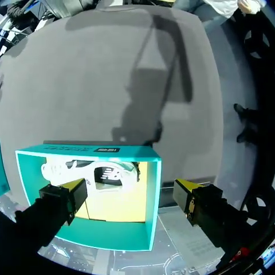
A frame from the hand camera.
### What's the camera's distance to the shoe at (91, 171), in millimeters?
It's about 245 millimeters away.

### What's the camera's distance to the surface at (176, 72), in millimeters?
It's about 332 millimeters away.

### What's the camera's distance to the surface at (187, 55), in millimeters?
It's about 327 millimeters away.

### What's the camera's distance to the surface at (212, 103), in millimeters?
It's about 347 millimeters away.

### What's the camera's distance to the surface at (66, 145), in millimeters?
It's about 320 millimeters away.

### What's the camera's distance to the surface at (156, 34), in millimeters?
It's about 314 millimeters away.

